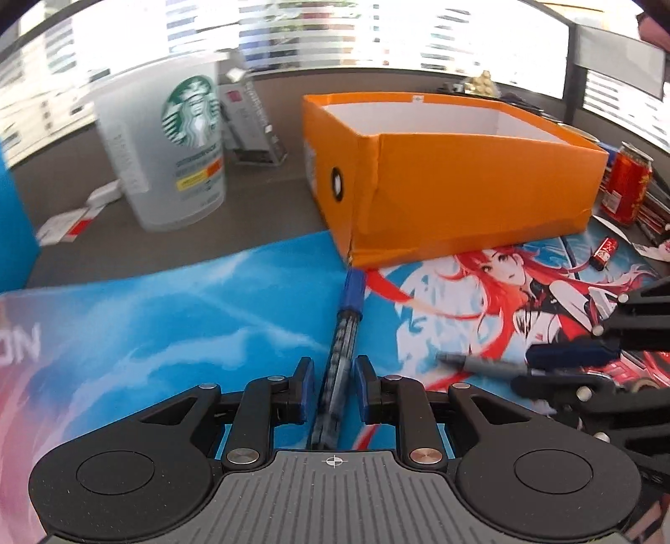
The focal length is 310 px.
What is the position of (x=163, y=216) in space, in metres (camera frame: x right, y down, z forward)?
(-0.181, -0.076, 0.286)

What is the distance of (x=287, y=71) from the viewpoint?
1.217 ft

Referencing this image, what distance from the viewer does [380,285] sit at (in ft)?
0.732

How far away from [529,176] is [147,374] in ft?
1.020

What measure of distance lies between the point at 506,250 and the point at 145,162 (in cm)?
34.6

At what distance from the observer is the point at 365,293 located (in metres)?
0.218

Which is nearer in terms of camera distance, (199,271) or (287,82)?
(199,271)

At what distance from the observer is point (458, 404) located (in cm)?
8.1

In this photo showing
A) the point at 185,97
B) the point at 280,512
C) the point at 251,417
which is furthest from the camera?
the point at 185,97

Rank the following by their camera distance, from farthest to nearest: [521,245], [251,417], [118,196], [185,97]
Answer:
[118,196]
[521,245]
[185,97]
[251,417]

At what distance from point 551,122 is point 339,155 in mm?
295

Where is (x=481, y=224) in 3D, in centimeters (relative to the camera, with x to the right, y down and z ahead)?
(11.4, -5.0, 22.4)

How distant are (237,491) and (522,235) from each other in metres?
0.289

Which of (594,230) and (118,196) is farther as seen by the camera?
(118,196)

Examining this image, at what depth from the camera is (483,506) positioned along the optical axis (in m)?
0.042

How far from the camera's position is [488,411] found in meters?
0.079

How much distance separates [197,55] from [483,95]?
1.562 feet

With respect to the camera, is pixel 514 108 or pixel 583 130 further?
pixel 583 130

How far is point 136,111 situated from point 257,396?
0.874 ft

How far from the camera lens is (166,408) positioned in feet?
0.261

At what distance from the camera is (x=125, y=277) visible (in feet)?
0.797

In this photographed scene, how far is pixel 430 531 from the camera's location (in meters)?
0.039

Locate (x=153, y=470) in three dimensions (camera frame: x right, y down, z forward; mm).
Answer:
(-38, 38, 49)
